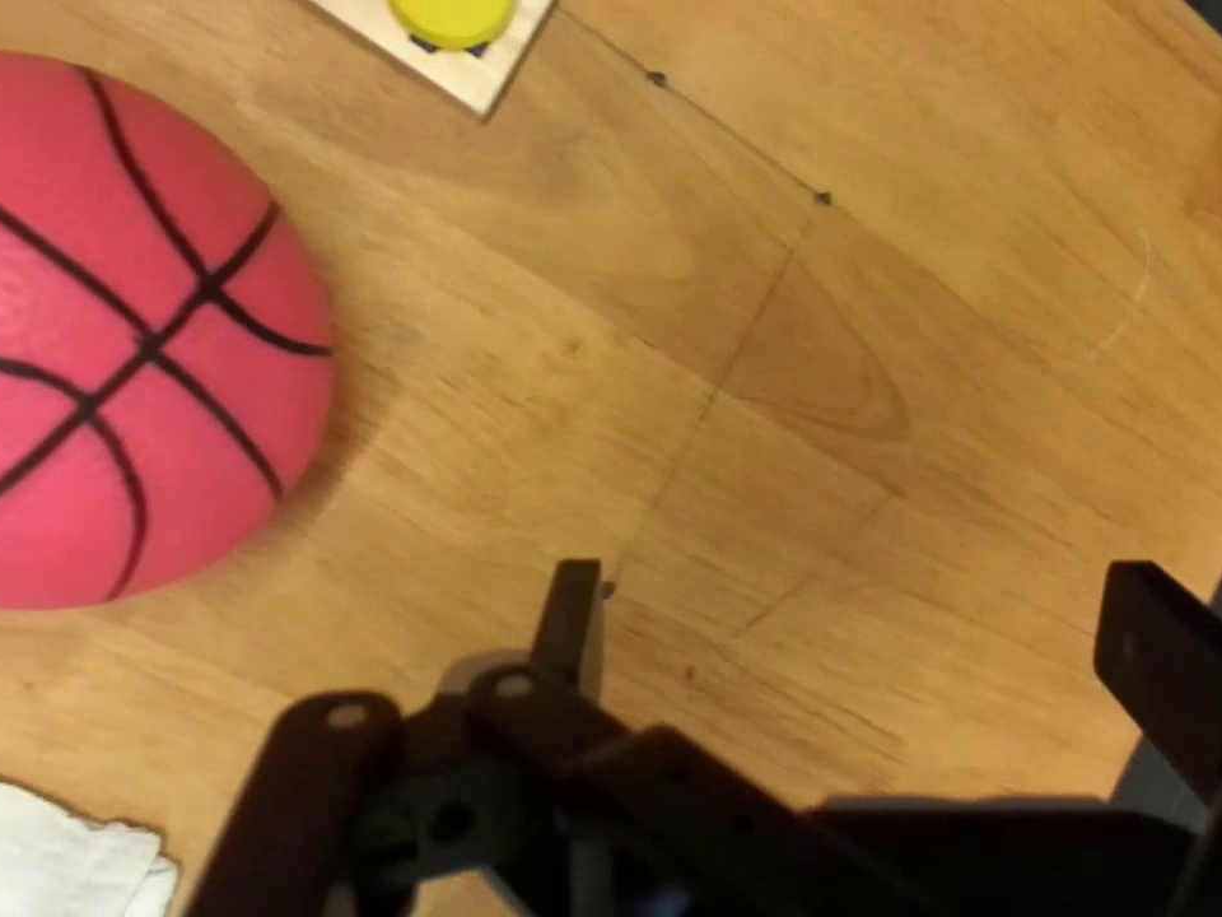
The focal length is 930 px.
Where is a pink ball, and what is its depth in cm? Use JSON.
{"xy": [93, 329], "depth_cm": 16.6}
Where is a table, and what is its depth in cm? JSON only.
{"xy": [738, 471], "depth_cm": 32.4}
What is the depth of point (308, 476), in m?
0.285
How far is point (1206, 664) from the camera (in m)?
0.131
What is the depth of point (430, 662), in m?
0.301
